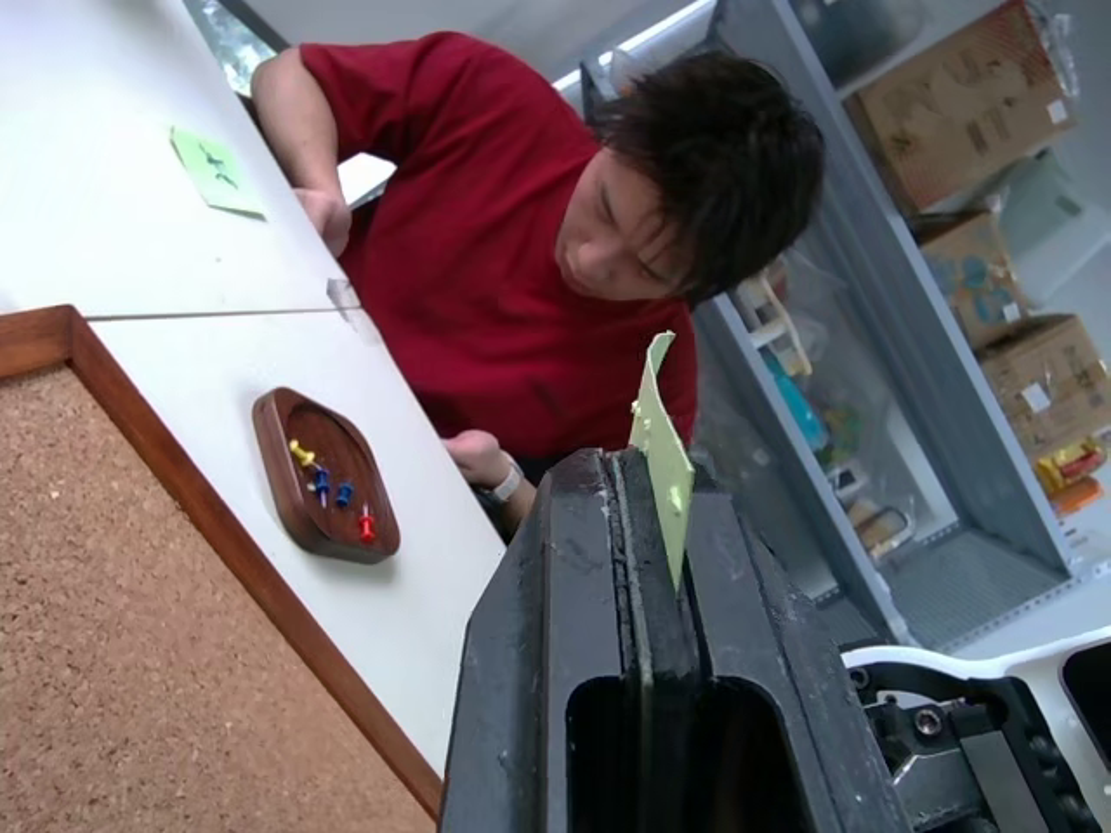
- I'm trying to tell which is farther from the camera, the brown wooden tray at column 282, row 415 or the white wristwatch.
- the white wristwatch
